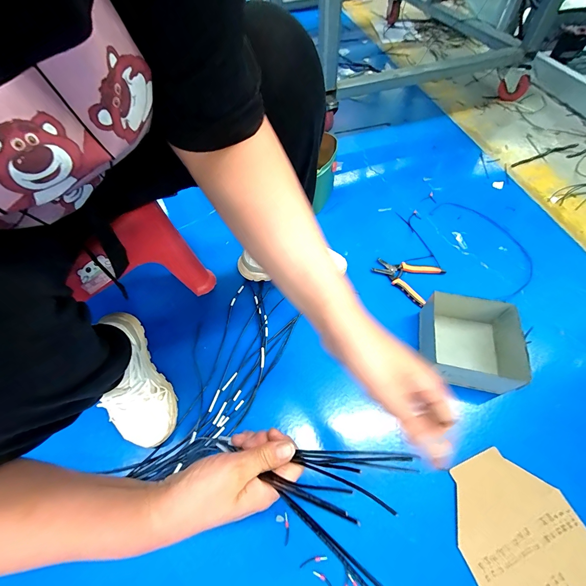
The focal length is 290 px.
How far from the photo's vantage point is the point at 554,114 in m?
1.016

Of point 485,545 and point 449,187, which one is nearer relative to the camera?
point 485,545

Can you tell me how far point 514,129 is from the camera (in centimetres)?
101.8

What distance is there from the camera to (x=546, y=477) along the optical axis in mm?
478

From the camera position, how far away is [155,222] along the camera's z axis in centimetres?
51.7

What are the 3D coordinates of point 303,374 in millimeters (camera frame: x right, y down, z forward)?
(23, 168, 592)

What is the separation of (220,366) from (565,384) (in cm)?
69.1

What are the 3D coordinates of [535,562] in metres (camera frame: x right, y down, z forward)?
(0.353, 0.392, 0.418)

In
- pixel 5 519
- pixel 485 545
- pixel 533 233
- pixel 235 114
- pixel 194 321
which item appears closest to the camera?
pixel 5 519

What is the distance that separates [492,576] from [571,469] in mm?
224

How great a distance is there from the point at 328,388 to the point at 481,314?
0.354m

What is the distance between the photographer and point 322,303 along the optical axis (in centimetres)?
25.4

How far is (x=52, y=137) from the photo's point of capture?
16.0cm

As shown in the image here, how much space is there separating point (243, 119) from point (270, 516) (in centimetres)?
55.9

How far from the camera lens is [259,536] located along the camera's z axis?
45.6 cm

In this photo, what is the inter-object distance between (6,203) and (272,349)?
0.513m

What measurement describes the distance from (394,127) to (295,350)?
34.81 inches

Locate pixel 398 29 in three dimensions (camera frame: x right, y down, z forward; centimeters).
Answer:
(50.1, -125.0, 136.4)

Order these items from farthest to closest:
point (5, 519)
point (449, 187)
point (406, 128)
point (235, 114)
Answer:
point (406, 128), point (449, 187), point (235, 114), point (5, 519)

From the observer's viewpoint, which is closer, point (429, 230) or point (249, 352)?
point (249, 352)

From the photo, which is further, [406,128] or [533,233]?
[406,128]

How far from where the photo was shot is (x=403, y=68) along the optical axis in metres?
1.216

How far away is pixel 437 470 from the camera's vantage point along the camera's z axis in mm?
482
